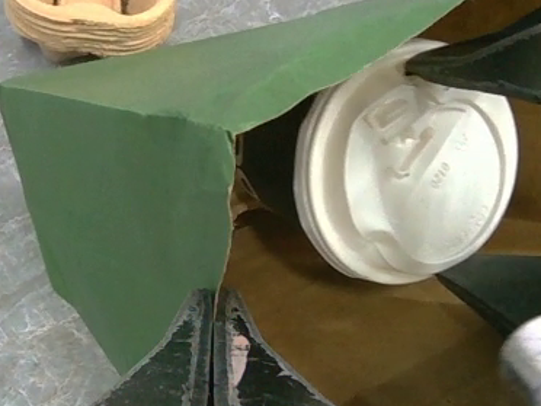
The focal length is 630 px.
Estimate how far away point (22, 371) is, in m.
0.35
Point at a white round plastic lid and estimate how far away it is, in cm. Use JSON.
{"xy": [406, 140], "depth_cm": 21.5}
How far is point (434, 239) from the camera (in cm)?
22.4
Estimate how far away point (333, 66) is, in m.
0.13
